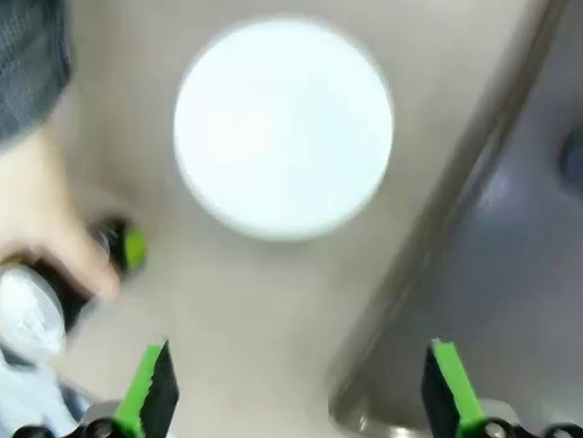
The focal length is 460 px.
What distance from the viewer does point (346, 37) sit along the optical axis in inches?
10.08

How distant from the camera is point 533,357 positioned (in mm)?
298

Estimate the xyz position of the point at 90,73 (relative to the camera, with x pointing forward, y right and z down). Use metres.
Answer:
(0.284, -0.138, -0.100)

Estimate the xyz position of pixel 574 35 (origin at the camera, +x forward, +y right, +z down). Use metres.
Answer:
(0.230, 0.175, -0.114)

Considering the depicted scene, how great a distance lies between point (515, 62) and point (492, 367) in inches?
8.44

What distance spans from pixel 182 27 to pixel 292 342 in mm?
228

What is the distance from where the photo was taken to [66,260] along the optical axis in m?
0.223

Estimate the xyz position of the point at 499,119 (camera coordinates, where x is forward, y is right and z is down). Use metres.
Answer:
(0.232, 0.114, -0.055)

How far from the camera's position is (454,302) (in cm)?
29.3

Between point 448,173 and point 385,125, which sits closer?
point 385,125

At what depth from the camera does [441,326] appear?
29.9 centimetres

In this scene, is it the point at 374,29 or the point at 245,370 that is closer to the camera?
the point at 374,29

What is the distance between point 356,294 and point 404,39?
167 millimetres

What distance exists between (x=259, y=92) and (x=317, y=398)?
23.2cm

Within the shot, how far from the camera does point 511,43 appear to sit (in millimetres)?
242

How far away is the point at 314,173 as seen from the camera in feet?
0.766

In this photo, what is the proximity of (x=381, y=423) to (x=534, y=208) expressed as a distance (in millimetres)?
191

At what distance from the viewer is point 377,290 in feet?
0.987

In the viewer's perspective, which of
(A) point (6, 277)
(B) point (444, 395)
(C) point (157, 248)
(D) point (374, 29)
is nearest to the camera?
(B) point (444, 395)

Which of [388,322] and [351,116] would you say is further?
[388,322]

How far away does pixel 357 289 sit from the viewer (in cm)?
30.2

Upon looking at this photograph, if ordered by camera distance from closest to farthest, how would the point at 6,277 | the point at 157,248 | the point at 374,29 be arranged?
1. the point at 6,277
2. the point at 374,29
3. the point at 157,248

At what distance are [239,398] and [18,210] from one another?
22.3cm
